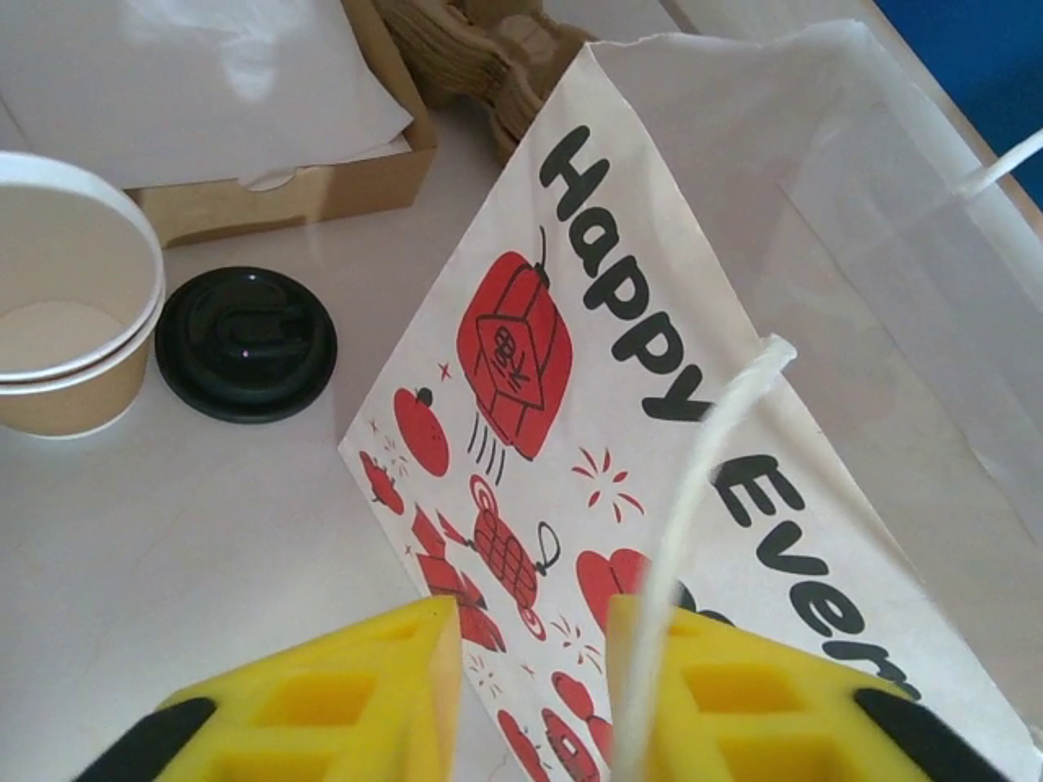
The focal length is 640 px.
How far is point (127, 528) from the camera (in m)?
0.29
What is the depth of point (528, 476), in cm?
19.8
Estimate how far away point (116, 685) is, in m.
0.26
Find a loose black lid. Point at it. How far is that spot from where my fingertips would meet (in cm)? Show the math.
Where the fingertips would meet: pixel (533, 628), depth ≈ 9.4 cm
Loose black lid: pixel (245, 342), depth ≈ 32.1 cm
Ahead = object depth − fingertip depth = 32.1 − 9.4 = 22.7 cm
Right of the fingertips ≈ -14.1 cm
Down from the fingertips ≈ -5.9 cm
Total distance = √(ahead² + right² + down²) = √(22.7² + (-14.1)² + (-5.9)²) = 27.4 cm
